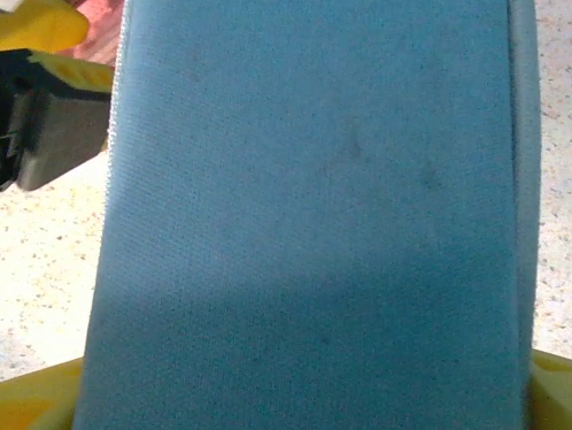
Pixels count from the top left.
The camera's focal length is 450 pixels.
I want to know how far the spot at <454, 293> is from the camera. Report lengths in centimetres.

About 7.0 centimetres.

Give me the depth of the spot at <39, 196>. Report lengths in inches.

The depth is 12.8 inches.

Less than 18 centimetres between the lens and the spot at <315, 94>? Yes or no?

Yes.

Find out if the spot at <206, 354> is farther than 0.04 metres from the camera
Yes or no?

Yes.

